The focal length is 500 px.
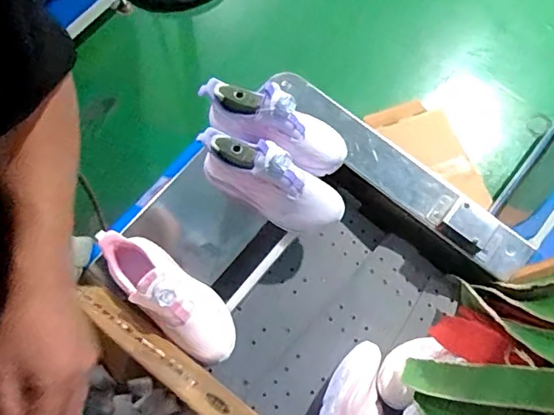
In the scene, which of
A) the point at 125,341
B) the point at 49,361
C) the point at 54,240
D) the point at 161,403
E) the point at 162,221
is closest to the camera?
the point at 49,361

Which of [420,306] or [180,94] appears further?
[180,94]

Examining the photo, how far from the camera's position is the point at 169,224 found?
42.90 inches

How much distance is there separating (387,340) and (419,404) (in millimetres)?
115

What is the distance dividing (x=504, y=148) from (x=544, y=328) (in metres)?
1.077

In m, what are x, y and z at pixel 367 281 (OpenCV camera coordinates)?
(0.143, 0.118, 0.794)

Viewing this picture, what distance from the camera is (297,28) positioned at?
233.7cm

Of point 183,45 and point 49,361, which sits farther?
point 183,45

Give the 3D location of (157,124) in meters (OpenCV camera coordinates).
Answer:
(-0.409, -0.285, 1.717)

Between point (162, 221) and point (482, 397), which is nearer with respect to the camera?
point (482, 397)

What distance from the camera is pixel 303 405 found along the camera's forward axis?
745 millimetres

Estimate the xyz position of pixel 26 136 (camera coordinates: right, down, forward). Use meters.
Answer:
(-0.227, -0.065, 0.455)

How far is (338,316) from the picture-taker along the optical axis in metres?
0.775

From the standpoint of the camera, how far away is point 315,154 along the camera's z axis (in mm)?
753

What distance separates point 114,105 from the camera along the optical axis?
1713 millimetres

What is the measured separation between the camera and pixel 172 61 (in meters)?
1.719

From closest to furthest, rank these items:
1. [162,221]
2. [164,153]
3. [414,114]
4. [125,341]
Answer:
[125,341] < [162,221] < [414,114] < [164,153]

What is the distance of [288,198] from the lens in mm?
721

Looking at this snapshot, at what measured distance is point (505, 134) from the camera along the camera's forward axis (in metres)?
1.579

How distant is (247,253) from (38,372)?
1.329 feet

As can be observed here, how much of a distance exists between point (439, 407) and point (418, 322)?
0.140 metres

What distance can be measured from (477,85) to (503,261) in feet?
3.557

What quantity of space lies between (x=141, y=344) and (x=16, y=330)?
201 millimetres
